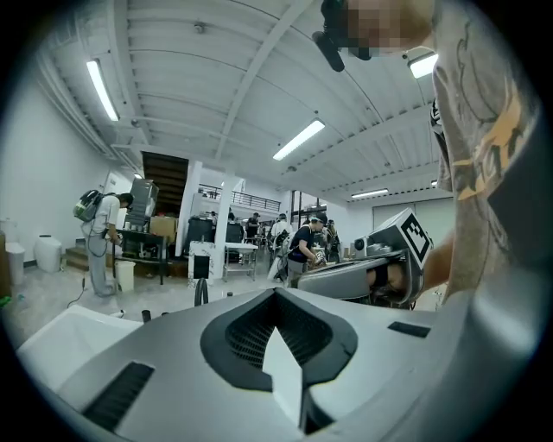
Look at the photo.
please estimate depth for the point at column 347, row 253 Looks like 5454 mm.
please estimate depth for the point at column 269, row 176 Looks like 3622 mm.
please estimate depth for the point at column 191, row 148 Looks like 2428 mm.
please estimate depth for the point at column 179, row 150 Looks like 2287 mm.
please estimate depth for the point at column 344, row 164 Looks like 2891 mm.
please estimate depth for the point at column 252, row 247 Looks like 2934 mm.
